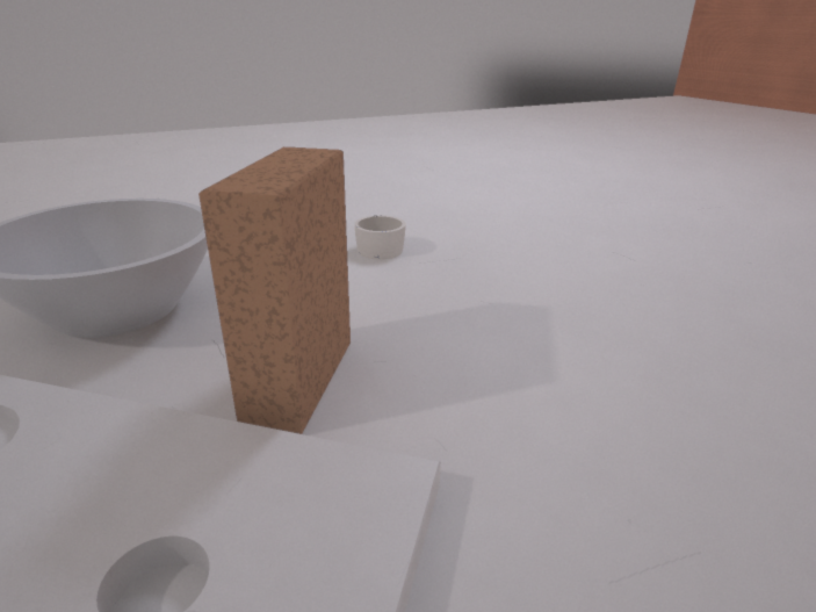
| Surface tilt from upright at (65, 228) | 27 degrees |
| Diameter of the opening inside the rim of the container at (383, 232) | 2.6 centimetres |
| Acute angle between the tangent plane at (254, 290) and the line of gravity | 0 degrees |
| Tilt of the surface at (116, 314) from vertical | 34 degrees |
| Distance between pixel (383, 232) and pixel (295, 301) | 15.2 centimetres |
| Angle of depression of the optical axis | 28 degrees |
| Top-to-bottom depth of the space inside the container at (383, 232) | 1.4 centimetres |
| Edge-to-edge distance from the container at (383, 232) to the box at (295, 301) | 9.2 centimetres |
